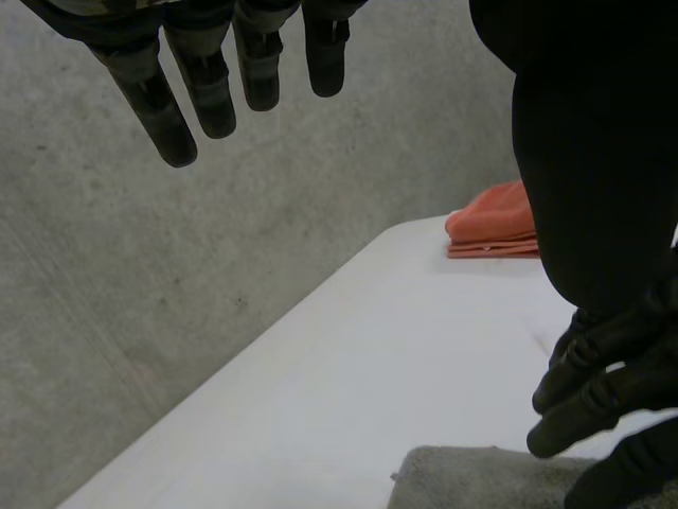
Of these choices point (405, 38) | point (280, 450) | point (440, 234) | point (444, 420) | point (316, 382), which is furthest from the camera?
point (405, 38)

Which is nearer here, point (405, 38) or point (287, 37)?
point (287, 37)

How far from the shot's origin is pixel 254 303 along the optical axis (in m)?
0.773

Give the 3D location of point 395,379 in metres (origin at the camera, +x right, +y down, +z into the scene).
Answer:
(0.061, 0.134, 0.459)

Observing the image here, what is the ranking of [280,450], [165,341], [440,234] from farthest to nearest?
1. [440,234]
2. [165,341]
3. [280,450]

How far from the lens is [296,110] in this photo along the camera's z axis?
34.12 inches

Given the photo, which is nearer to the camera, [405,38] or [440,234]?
[440,234]

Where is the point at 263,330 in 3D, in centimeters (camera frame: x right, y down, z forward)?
(-14.4, 13.5, 77.9)

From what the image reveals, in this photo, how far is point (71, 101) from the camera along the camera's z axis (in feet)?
1.964

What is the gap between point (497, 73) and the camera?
4.811 ft

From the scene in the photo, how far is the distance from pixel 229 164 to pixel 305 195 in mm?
175

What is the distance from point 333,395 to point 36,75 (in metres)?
0.591

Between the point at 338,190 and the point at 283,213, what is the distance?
0.162 metres

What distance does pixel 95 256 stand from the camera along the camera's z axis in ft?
1.988

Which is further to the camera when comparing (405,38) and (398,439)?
(405,38)

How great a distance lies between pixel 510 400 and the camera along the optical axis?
0.363 meters

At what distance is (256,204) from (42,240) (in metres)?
0.346

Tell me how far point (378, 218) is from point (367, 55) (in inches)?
16.00

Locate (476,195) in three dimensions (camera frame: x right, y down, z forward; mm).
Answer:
(432, -198, 1320)

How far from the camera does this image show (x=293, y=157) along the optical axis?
2.810 ft

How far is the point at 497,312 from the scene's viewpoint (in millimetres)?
488

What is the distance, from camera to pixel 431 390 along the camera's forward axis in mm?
418

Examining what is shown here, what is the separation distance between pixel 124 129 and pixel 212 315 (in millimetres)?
329
